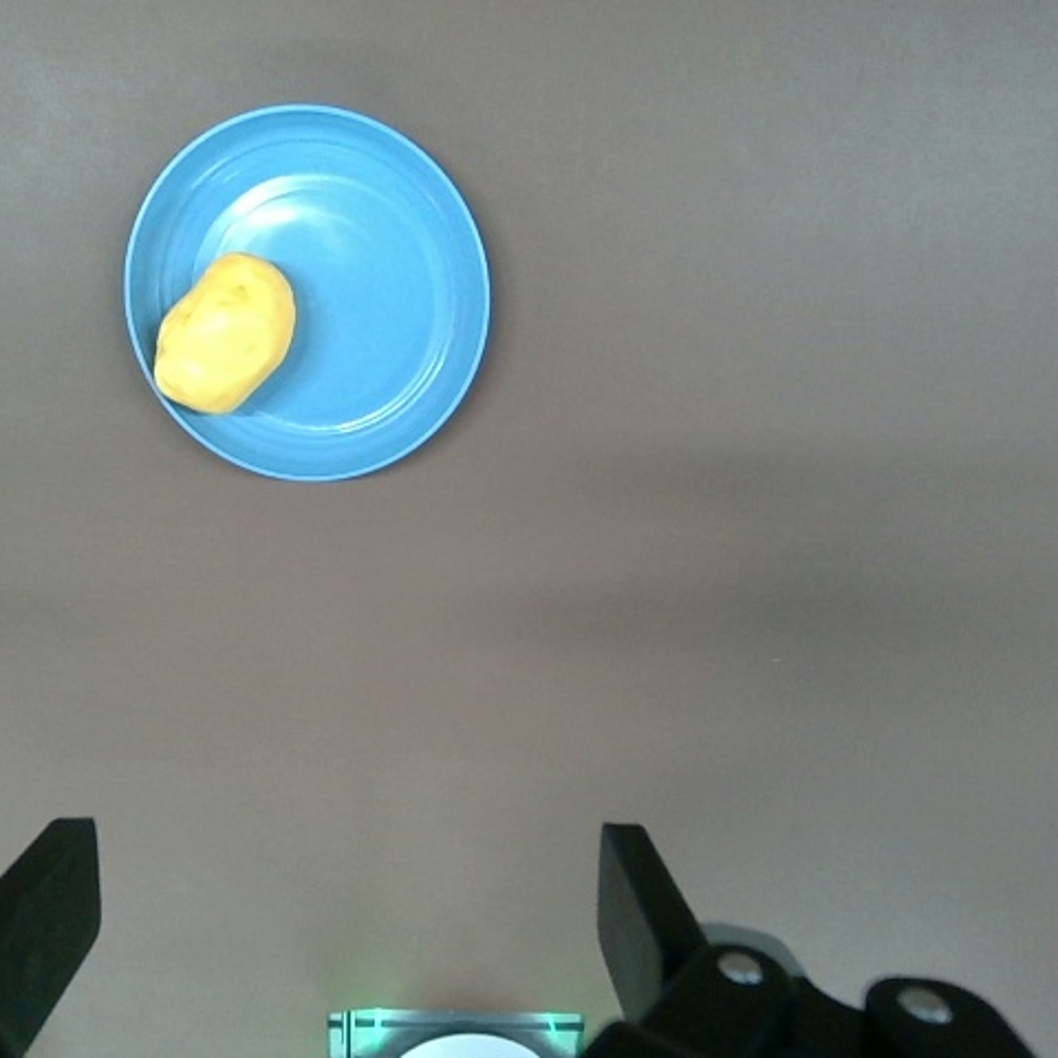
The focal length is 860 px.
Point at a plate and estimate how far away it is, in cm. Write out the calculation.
Position in the image: (311, 188)
Edge pixels: (306, 106), (306, 479)
Apparent span = 479 - 106 = 373 px
Real span ~ 20.0 cm
Depth = focal length * real span / apparent span = 860 * 20.0 / 373 = 46.1 cm
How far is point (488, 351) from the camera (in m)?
0.495
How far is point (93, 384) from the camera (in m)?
0.500
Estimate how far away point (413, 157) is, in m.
0.448
